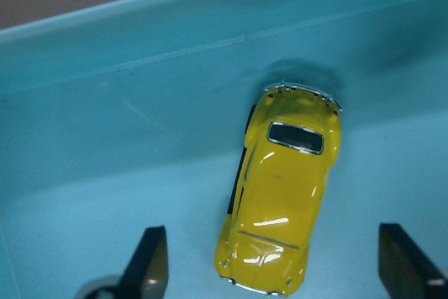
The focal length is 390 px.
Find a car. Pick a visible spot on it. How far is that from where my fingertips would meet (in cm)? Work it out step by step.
Where the fingertips would meet: pixel (270, 237), depth ~ 16.0 cm
Car: pixel (293, 125), depth ~ 18.2 cm
Forward = object depth - fingertip depth = 18.2 - 16.0 = 2.2 cm
Right of the fingertips ~ 1.2 cm
Down from the fingertips ~ -4.4 cm
Total distance = sqrt(forward**2 + right**2 + down**2) = sqrt(2.2**2 + 1.2**2 + (-4.4)**2) = 5.1 cm
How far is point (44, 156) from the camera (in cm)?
22.7
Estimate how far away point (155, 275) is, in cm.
14.4
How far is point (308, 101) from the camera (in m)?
0.187
